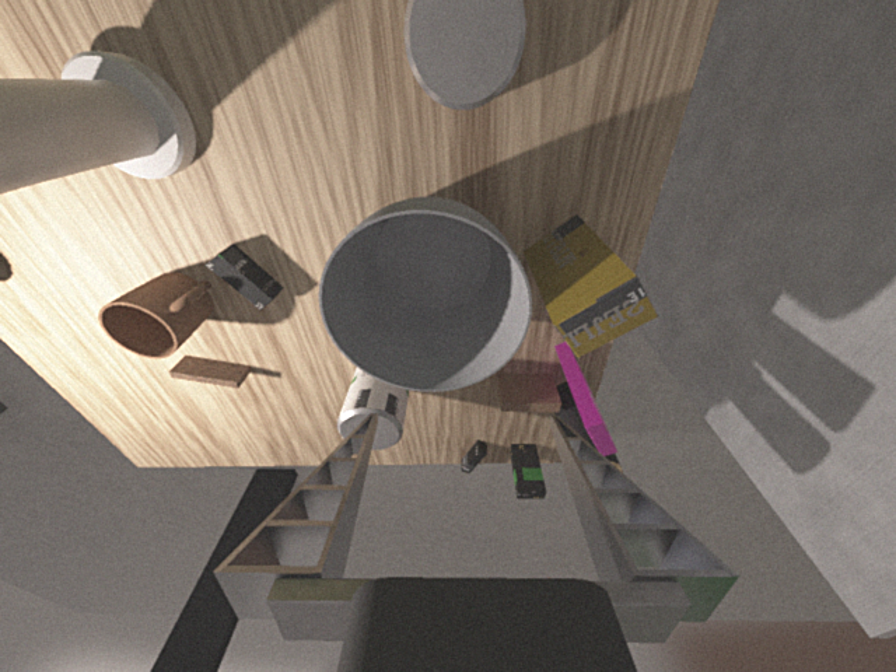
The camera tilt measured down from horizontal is 53 degrees.
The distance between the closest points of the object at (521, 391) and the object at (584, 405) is 21mm.
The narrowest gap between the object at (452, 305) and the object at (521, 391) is 107mm.
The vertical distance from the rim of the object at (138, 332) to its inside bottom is 65mm.
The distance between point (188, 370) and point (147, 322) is 81mm.
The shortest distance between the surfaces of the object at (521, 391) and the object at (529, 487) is 144mm.
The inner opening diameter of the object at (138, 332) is 66mm.
